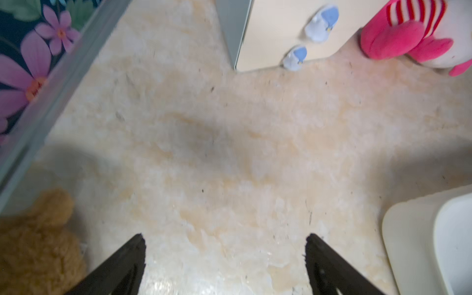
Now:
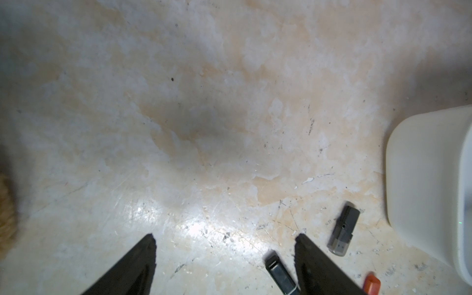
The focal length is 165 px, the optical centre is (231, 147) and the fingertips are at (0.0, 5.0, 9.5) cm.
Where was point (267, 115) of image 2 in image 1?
[273, 211]
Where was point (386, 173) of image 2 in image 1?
[388, 256]
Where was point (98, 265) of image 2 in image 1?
out of view
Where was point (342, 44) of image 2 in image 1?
[324, 152]
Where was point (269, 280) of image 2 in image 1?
out of view
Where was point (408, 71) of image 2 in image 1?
[384, 166]
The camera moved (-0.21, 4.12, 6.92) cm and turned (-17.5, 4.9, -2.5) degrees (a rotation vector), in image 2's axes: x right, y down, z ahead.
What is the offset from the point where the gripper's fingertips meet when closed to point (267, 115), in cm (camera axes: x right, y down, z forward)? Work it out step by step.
Same point in image 1: (273, 211)
Lens distortion: small, but non-square pixels can throw off triangulation
Depth ≈ 16.5 cm
Right of the camera ≈ 3.6 cm
Down from the camera ≈ -3.0 cm
Offset = (right, down, depth) - fingertips = (3.6, -3.0, 16.5) - (0.0, 5.0, 9.5) = (3.6, -8.0, 7.0) cm
Would closing now pinch that exact spot? no
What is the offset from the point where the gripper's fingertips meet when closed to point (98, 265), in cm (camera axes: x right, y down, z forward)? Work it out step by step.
Same point in image 1: out of view, so can't triangulate
Depth ≈ 14.4 cm
Right of the camera ≈ -11.6 cm
Down from the camera ≈ 9.7 cm
Offset = (right, down, depth) - fingertips = (-11.6, 9.7, 14.4) - (0.0, 5.0, 9.5) = (-11.6, 4.7, 4.9) cm
Would closing now pinch that exact spot? no
